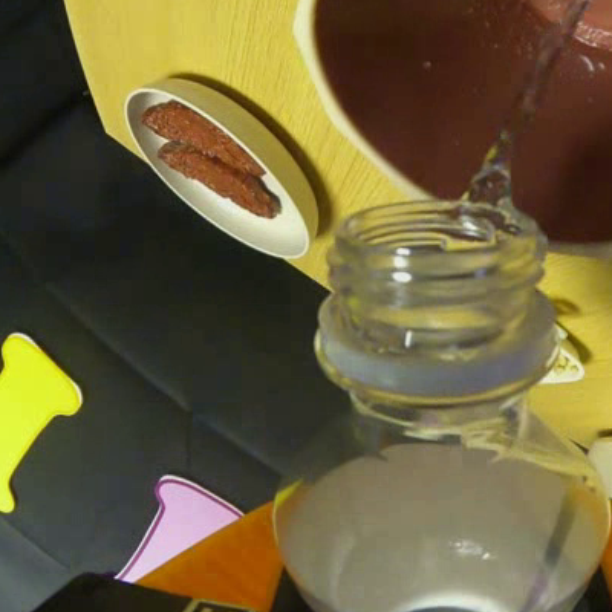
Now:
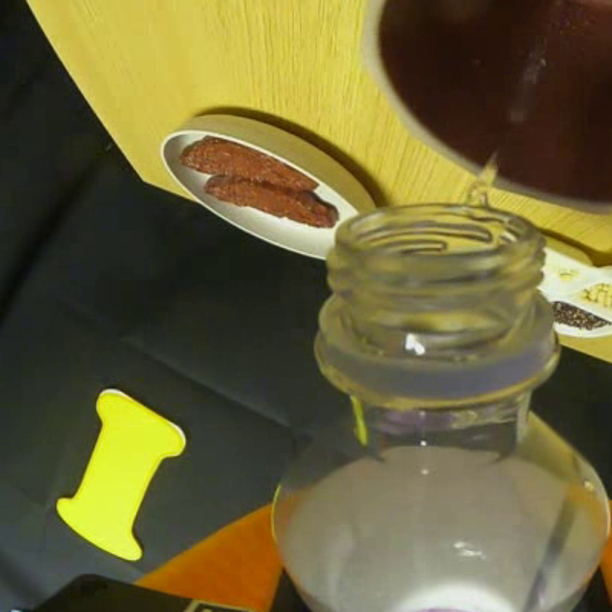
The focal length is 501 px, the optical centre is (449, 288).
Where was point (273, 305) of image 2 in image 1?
[194, 281]
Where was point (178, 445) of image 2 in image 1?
[73, 405]
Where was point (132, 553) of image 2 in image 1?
[6, 505]
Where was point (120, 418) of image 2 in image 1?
[22, 365]
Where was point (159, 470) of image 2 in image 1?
[49, 426]
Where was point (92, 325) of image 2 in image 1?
[20, 265]
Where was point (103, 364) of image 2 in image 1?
[19, 307]
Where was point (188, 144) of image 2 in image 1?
[153, 104]
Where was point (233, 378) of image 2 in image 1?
[139, 349]
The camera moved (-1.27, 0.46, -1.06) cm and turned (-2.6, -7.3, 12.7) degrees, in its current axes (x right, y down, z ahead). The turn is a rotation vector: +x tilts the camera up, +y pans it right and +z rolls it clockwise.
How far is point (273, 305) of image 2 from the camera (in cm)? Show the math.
Same point in image 1: (194, 281)
Lens distortion: too large to triangulate
Estimated depth ≈ 68.9 cm
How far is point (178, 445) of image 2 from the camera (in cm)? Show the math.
Same point in image 1: (73, 405)
Lens distortion: too large to triangulate
Estimated depth ≈ 61.4 cm
